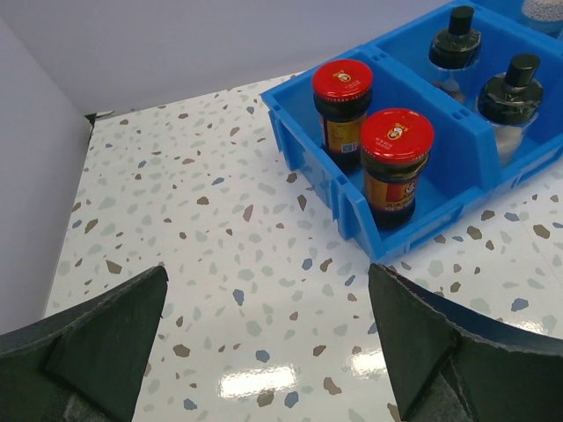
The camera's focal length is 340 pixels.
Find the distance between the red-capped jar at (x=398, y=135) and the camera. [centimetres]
31.1 cm
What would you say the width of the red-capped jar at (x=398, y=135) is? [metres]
0.053 m
